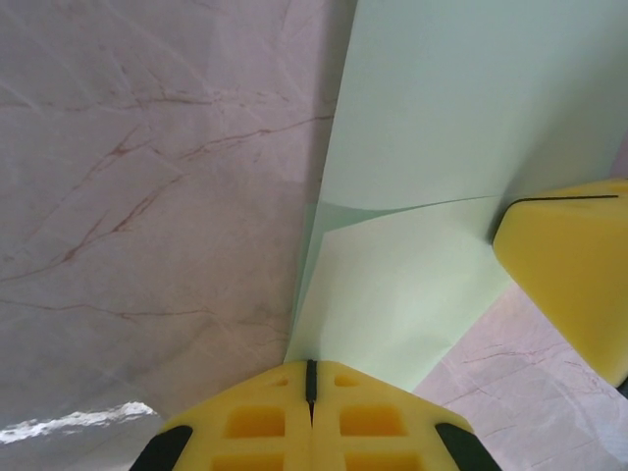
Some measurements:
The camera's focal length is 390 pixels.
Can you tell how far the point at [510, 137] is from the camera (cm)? 9.0 centimetres
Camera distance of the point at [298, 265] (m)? 0.079 metres
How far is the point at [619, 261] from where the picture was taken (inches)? 2.9 inches
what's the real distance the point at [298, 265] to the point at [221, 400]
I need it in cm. 2.9 centimetres
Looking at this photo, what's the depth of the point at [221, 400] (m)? 0.070 metres
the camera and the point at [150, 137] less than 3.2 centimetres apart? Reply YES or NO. NO
